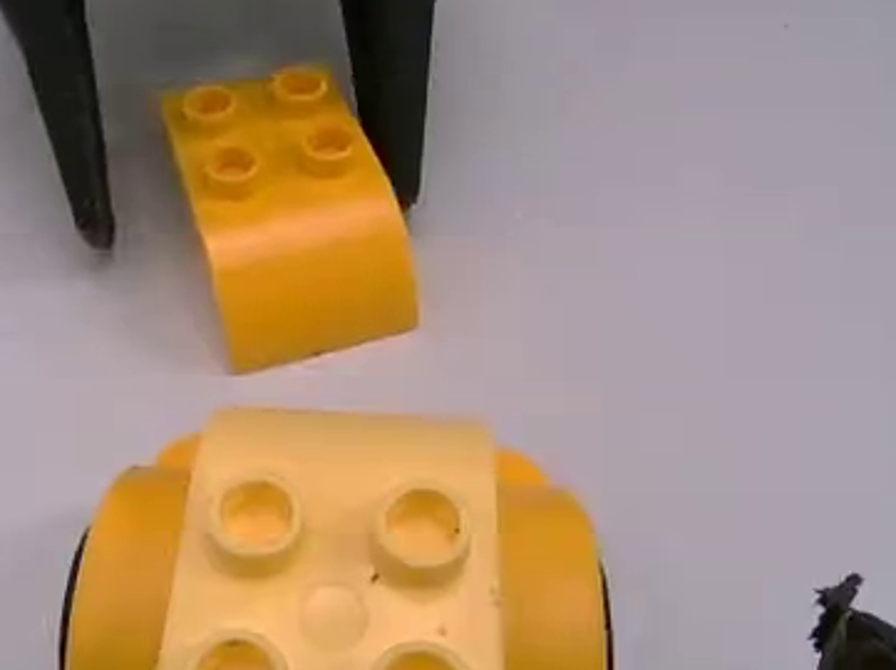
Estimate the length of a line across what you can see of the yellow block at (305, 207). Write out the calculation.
Actual span ~ 3.1 cm
Edges: (203, 235), (387, 185)
Apparent span = sqrt((387 - 203)**2 + (235 - 185)**2) = 191 px
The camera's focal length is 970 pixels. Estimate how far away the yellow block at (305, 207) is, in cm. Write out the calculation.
Depth = focal length * actual span / apparent span = 970 * 3.1 / 191 = 15.7 cm
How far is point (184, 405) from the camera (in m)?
0.155
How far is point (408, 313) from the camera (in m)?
0.162
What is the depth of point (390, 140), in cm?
16.6
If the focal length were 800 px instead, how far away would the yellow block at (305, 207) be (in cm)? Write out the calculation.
Depth = focal length * actual span / apparent span = 800 * 3.1 / 191 = 13.0 cm
